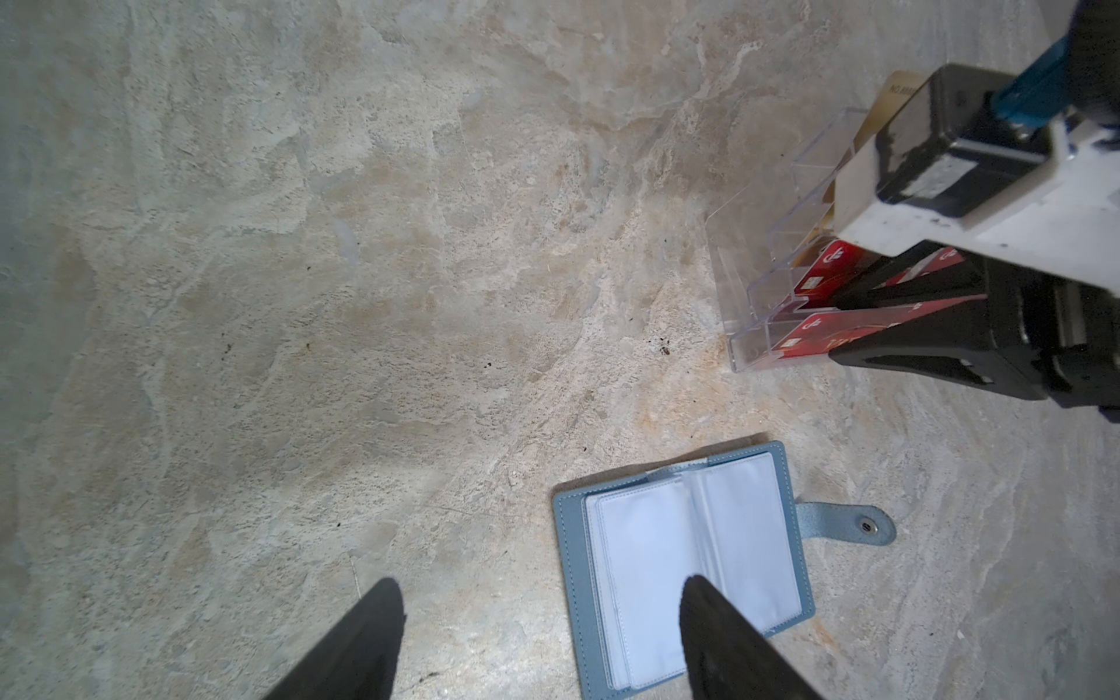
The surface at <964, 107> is 5.8 in above the table.
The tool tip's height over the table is 4.6 in.
